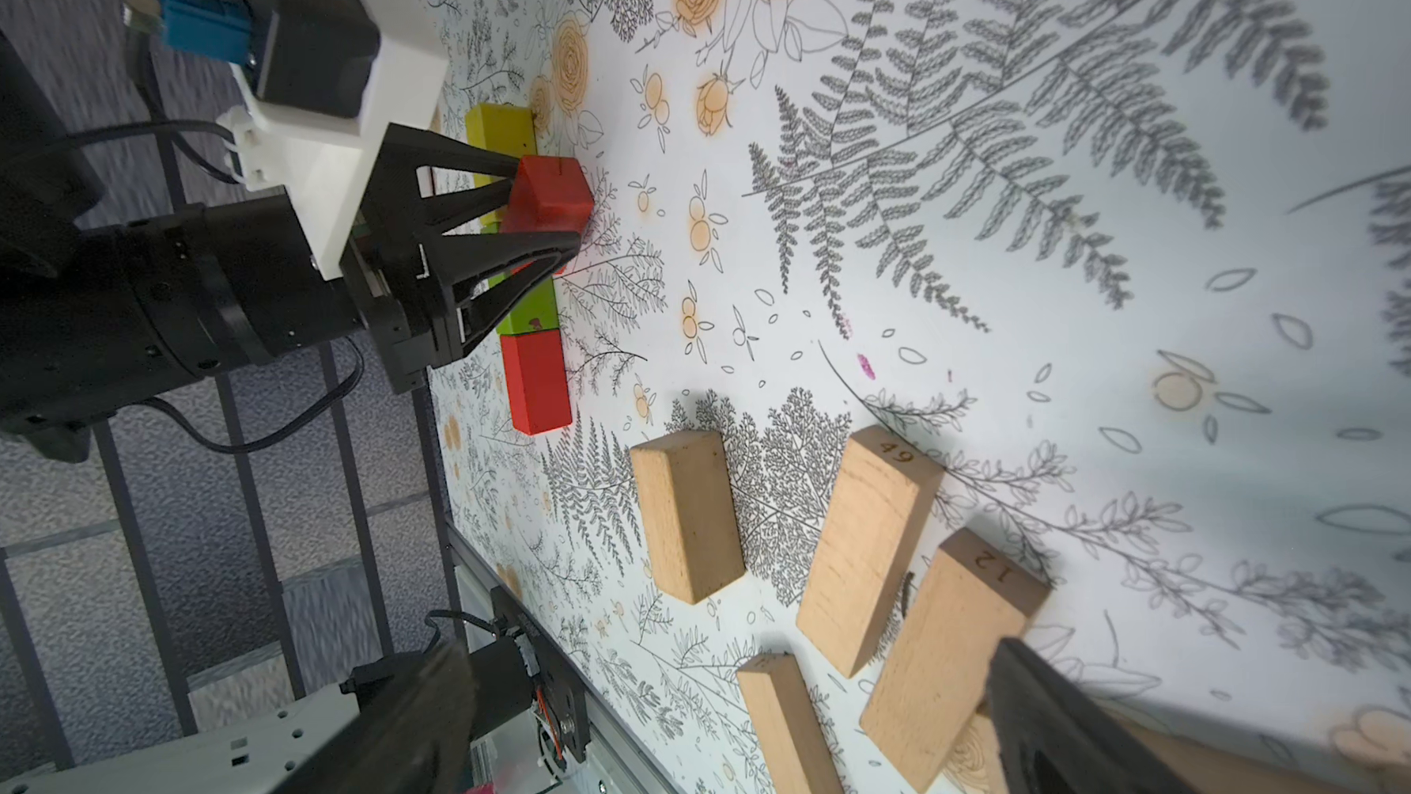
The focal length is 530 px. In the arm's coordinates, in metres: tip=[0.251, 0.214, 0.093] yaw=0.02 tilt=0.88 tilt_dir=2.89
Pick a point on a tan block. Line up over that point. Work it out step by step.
Tan block: pixel (890, 478)
Spot straight below the gripper: (959, 508)
Offset right in the image ≈ -0.013 m
Offset up in the image ≈ 0.008 m
Image right, in the arm's axes = (cos(yaw), sin(yaw)) = (cos(0.02), sin(0.02)) = (1.000, 0.020)
Image up, in the arm's axes = (-sin(yaw), cos(yaw)) = (-0.020, 1.000)
Move = offset right * image right + offset up * image up = -0.013 * (1.000, 0.020) + 0.008 * (-0.020, 1.000) = (-0.013, 0.008) m
Target = tip + move = (0.251, 0.214) + (-0.013, 0.008) = (0.238, 0.222) m
Length of the move = sqrt((-0.013)^2 + 0.008^2) = 0.015 m
Lined up already (within 0.02 m)? 0.015 < 0.02, so yes
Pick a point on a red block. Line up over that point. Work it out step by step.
Red block: pixel (532, 353)
Spot straight below the gripper: (959, 508)
Offset right in the image ≈ -0.253 m
Offset up in the image ≈ -0.001 m
Image right, in the arm's axes = (cos(yaw), sin(yaw)) = (cos(0.02), sin(0.02)) = (1.000, 0.020)
Image up, in the arm's axes = (-sin(yaw), cos(yaw)) = (-0.020, 1.000)
Move = offset right * image right + offset up * image up = -0.253 * (1.000, 0.020) + (-0.001) * (-0.020, 1.000) = (-0.253, -0.006) m
Target = tip + move = (0.251, 0.214) + (-0.253, -0.006) = (-0.002, 0.208) m
Length of the move = sqrt((-0.253)^2 + (-0.006)^2) = 0.253 m
Lined up already (within 0.02 m)? 0.253 >= 0.02, so no
